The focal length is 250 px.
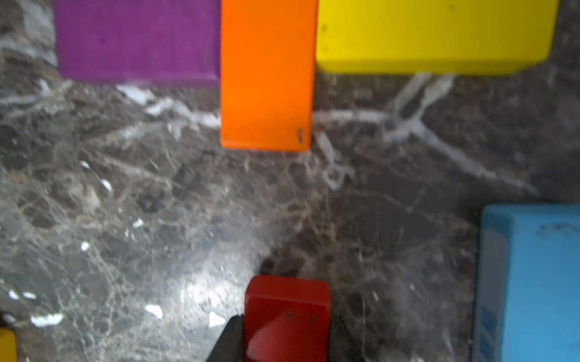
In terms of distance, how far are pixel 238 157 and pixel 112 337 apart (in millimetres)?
100

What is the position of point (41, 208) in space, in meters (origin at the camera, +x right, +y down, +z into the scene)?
(-0.111, 0.012, 0.108)

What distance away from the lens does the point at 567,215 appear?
0.239 feet

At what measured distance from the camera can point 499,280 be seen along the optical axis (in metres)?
0.079

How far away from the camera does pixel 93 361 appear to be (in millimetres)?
115

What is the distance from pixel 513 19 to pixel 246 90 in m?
0.073

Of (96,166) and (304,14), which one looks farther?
(96,166)

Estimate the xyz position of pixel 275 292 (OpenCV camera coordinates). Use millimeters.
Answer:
(-5, 36, 86)

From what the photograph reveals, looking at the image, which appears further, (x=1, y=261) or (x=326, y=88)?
(x=1, y=261)

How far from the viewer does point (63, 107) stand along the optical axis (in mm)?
100

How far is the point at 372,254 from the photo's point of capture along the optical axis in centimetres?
9.4

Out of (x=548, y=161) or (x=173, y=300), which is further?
(x=173, y=300)

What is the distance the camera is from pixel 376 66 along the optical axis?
0.257 ft

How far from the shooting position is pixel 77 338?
0.114 m

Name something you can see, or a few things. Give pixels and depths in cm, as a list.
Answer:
- small red block (285, 298): 8.4 cm
- yellow block (434, 14): 6.9 cm
- orange block (267, 53): 7.5 cm
- light blue block (546, 303): 7.5 cm
- purple block (138, 26): 7.9 cm

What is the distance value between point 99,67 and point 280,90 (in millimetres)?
62

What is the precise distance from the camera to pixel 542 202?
85 mm
